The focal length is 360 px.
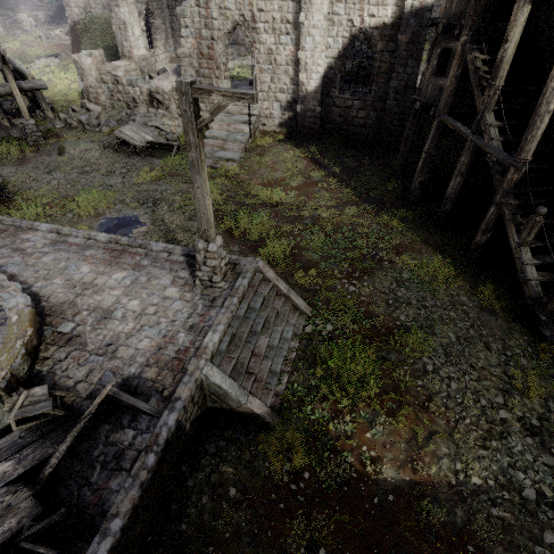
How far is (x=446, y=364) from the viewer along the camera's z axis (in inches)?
376

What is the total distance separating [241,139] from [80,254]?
493 inches

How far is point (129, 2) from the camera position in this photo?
81.8 feet

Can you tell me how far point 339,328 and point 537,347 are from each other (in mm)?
5637

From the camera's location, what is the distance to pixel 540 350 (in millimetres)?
9812

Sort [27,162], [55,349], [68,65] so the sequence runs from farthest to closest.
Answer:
[68,65] > [27,162] > [55,349]

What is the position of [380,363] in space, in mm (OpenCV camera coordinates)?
(2797, 2319, 9593)

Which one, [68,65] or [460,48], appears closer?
[460,48]

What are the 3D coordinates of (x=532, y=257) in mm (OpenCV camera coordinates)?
(7880, -590, 10722)

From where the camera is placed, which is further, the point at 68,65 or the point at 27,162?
the point at 68,65

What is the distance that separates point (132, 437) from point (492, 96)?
13.8m

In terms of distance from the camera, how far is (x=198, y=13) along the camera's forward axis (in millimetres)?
19863

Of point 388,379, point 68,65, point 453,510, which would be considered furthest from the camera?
point 68,65

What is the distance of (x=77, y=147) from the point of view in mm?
21213

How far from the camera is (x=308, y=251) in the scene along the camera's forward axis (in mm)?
13367

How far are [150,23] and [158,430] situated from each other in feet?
105

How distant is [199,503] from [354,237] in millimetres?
10374

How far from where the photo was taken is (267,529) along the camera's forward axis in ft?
22.2

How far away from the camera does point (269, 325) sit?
31.9 feet

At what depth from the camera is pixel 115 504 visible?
18.7 feet

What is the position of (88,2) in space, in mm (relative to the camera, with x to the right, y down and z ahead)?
(-22276, -32580, 44780)

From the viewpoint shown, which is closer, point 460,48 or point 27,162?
point 460,48

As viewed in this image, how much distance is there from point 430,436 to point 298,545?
364 centimetres
